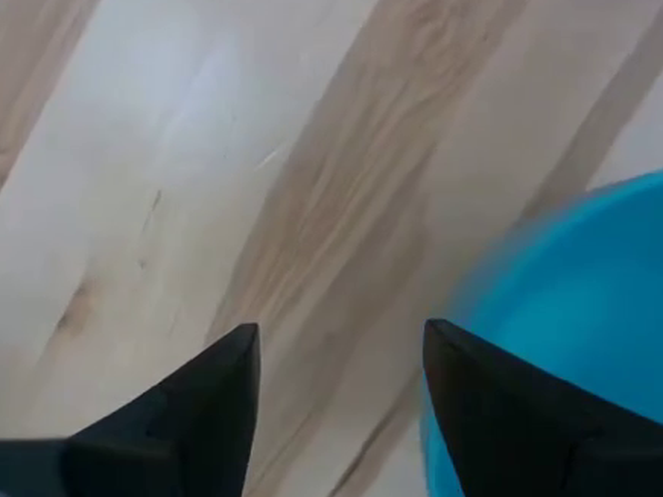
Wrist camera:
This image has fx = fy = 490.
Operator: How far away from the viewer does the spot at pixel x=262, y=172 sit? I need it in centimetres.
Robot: Roughly 18.4cm.
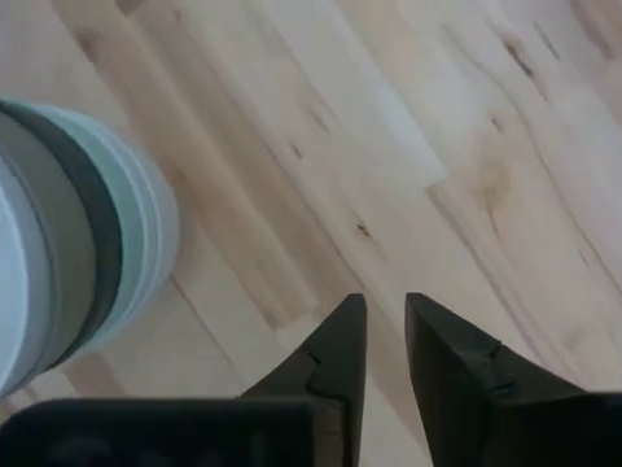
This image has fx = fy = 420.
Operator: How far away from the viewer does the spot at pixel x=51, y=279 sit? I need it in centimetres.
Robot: Roughly 18.0cm.
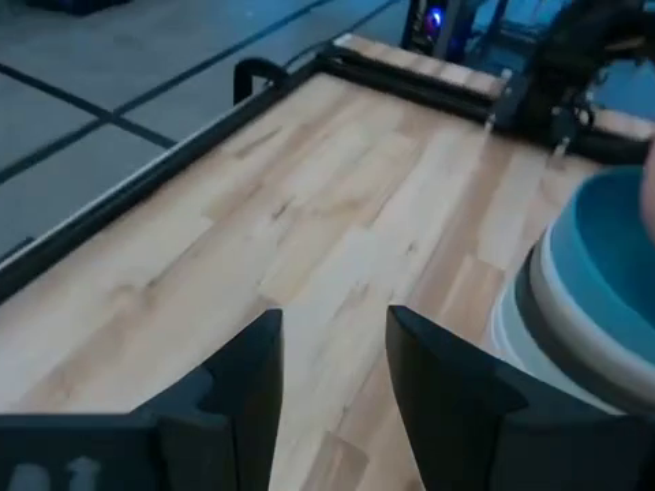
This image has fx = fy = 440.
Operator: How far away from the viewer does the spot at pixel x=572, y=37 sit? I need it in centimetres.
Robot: Roughly 58.6cm.
